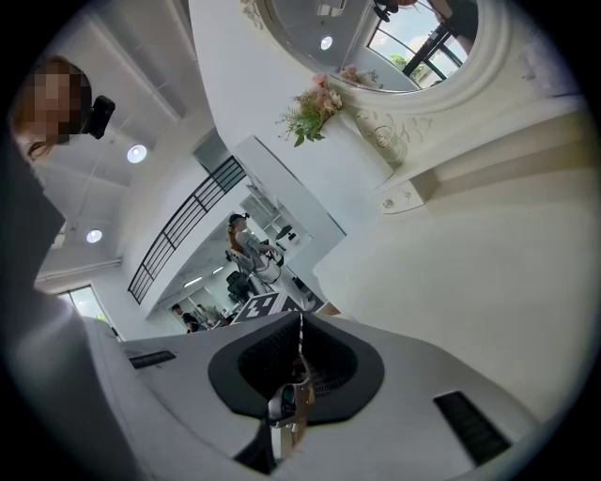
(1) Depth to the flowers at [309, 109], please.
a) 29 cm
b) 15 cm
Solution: a) 29 cm
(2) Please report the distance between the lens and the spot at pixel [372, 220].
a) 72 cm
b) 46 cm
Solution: b) 46 cm
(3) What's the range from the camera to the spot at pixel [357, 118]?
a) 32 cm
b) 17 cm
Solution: a) 32 cm
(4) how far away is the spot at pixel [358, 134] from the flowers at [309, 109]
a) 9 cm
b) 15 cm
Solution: b) 15 cm
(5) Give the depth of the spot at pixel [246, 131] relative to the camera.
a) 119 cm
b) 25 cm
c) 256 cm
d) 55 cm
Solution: a) 119 cm
